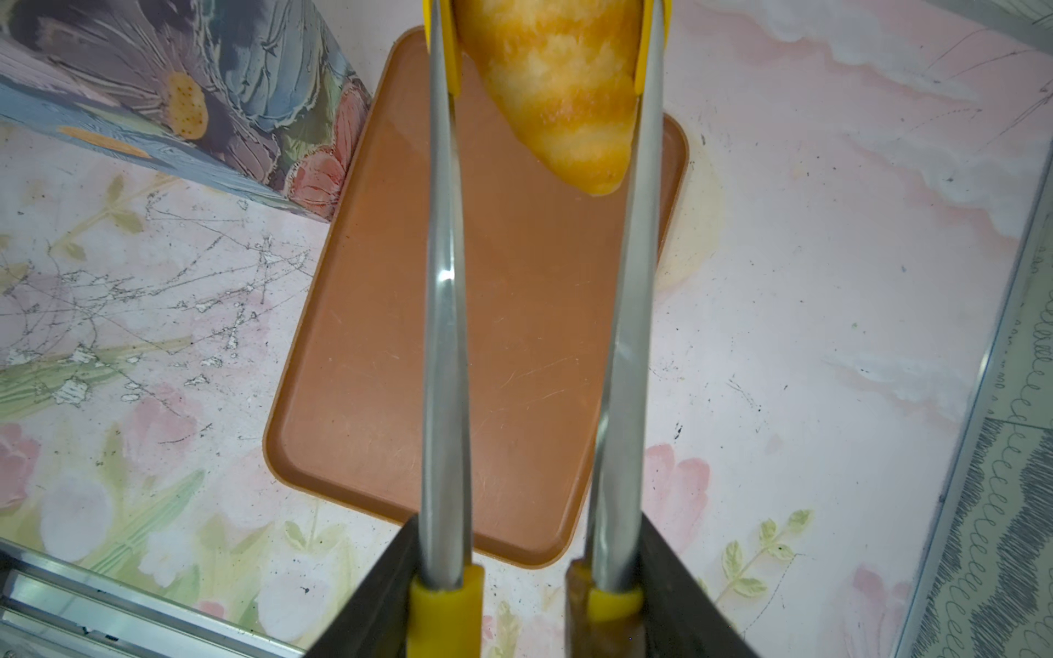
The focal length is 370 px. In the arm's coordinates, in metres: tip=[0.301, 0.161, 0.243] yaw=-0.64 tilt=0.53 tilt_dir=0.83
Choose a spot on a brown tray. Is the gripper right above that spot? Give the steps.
Brown tray: pixel (513, 370)
Where the gripper would land: (507, 403)
Offset right in the picture ≈ 0.004 m
Offset up in the picture ≈ 0.026 m
Picture right, in the arm's axes = (cos(yaw), sin(yaw)) = (cos(-0.64), sin(-0.64)) = (0.802, -0.597)
Picture up, in the arm's axes = (-sin(yaw), cos(yaw)) = (0.597, 0.802)
Move = offset right × picture right + offset up × picture up = 0.004 × (0.802, -0.597) + 0.026 × (0.597, 0.802) = (0.019, 0.018) m
Target = tip + move = (0.301, 0.161) + (0.019, 0.018) = (0.320, 0.179) m
Distance to move = √(0.019² + 0.018²) = 0.026 m
Lined up (within 0.02 m)? 0.026 ≥ 0.02, so no
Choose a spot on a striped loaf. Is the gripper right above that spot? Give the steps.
Striped loaf: pixel (562, 85)
Where the gripper would land: (507, 403)
Offset right in the picture ≈ 0.010 m
Offset up in the picture ≈ 0.109 m
Picture right, in the arm's axes = (cos(yaw), sin(yaw)) = (cos(-0.64), sin(-0.64)) = (0.802, -0.597)
Picture up, in the arm's axes = (-sin(yaw), cos(yaw)) = (0.597, 0.802)
Move = offset right × picture right + offset up × picture up = 0.010 × (0.802, -0.597) + 0.109 × (0.597, 0.802) = (0.073, 0.081) m
Target = tip + move = (0.301, 0.161) + (0.073, 0.081) = (0.374, 0.242) m
Distance to move = √(0.073² + 0.081²) = 0.109 m
Lined up (within 0.02 m)? 0.109 ≥ 0.02, so no
